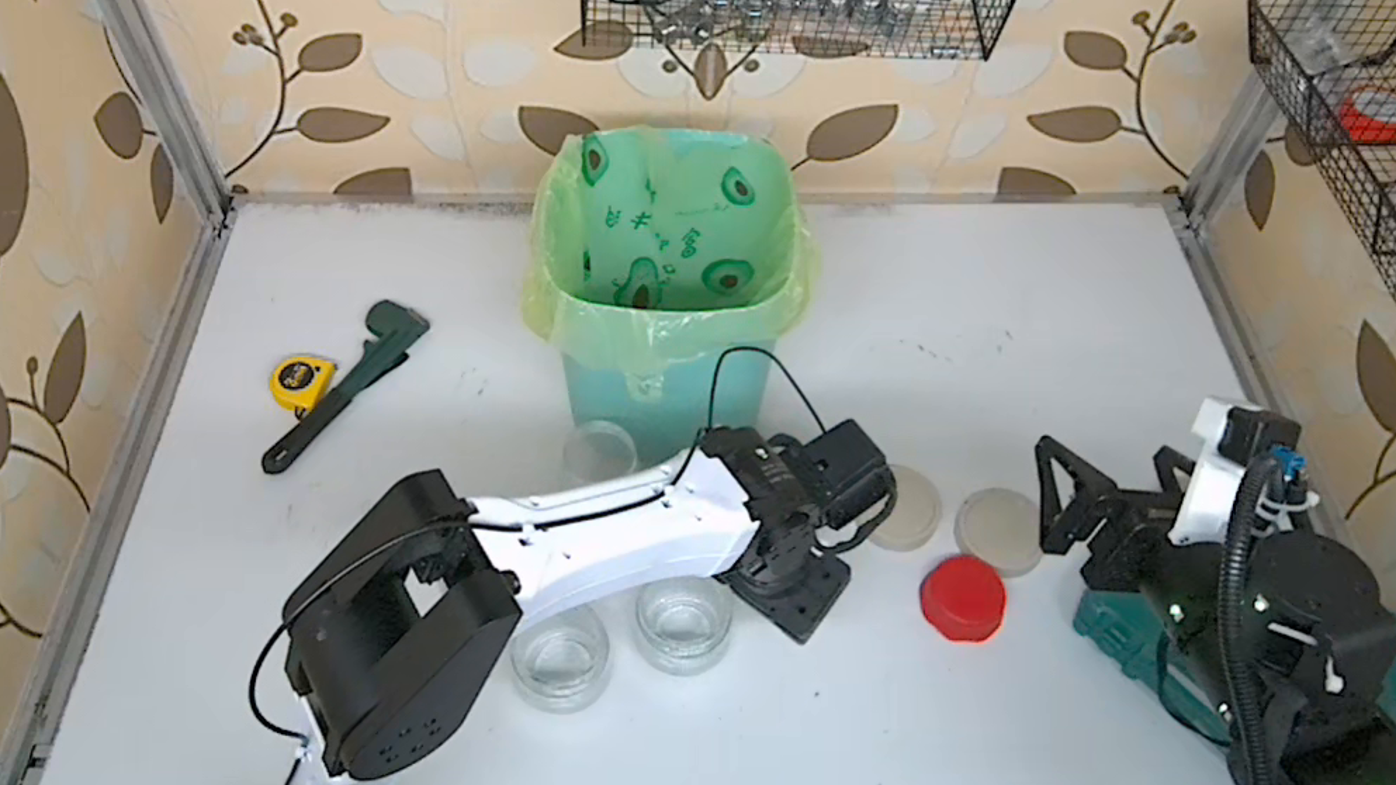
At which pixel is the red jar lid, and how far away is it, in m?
(963, 597), 0.900 m
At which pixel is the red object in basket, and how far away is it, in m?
(1361, 128), 0.822 m
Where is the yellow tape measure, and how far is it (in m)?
(297, 381), 1.036 m
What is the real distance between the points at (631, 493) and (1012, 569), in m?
0.496
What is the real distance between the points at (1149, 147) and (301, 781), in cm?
109.0
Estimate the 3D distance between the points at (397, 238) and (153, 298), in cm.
27.8
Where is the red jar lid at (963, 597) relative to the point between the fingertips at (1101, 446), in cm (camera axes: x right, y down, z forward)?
-4.2, 15.5, 17.6
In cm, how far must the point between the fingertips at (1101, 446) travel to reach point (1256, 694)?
20.1
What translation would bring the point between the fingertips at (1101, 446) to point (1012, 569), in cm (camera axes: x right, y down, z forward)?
0.7, 13.5, 19.2
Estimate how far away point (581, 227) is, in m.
0.932
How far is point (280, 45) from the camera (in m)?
1.100
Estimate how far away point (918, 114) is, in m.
1.162
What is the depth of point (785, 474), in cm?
64.2
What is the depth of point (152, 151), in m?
1.156
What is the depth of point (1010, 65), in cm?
111.9
